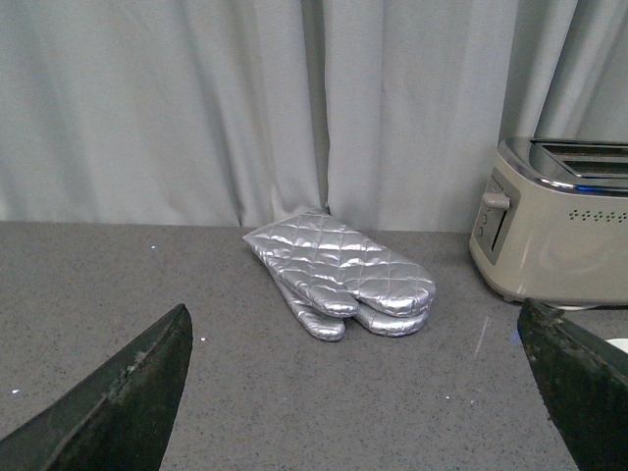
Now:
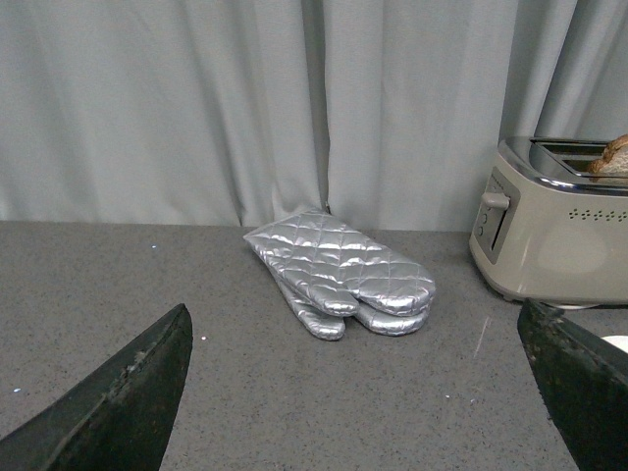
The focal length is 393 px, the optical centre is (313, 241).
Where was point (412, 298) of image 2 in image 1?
[412, 299]
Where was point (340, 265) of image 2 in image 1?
[340, 266]
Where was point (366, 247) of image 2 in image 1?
[366, 248]
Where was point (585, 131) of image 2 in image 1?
[585, 132]
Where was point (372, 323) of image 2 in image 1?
[372, 324]
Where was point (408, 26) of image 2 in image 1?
[408, 27]
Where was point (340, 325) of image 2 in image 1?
[340, 326]
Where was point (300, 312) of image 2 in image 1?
[300, 313]
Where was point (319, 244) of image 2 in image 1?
[319, 245]
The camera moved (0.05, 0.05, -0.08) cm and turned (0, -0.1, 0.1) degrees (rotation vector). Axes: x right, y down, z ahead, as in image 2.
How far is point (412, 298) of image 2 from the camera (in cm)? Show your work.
Same point in image 1: (412, 299)
Lens distortion: small
Without the rotation = (412, 299) rotated by (0, 0.1, -0.1) degrees = (413, 299)
Disparity in x = 413 - 412 = 1 px, too small to triangulate
Depth by eye ~ 46.8 cm
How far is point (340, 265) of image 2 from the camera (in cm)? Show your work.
Same point in image 1: (340, 266)
Lens distortion: small
Without the rotation = (340, 266) rotated by (0, 0.1, -0.1) degrees = (341, 266)
Disparity in x = 341 - 340 = 1 px, too small to triangulate
Depth by eye ~ 54.8 cm
